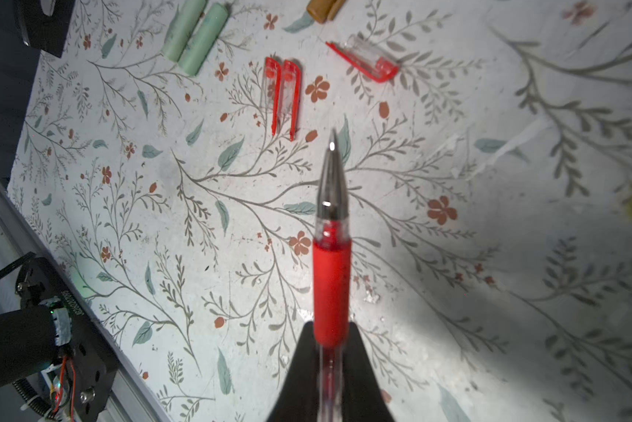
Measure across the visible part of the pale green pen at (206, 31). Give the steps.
True size: about 5.8 cm
Endpoints: (184, 71), (222, 5)
Size in pixels = sqrt((222 - 184)^2 + (71 - 5)^2) = 76 px
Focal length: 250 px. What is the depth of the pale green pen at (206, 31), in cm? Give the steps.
Distance from the camera = focal length * true size / size in pixels = 250 * 5.8 / 76 = 19.1 cm
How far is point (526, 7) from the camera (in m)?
0.12
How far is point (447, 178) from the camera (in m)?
0.13
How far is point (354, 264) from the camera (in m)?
0.15
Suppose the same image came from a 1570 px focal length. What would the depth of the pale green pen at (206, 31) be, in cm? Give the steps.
Distance from the camera = focal length * true size / size in pixels = 1570 * 5.8 / 76 = 119.8 cm
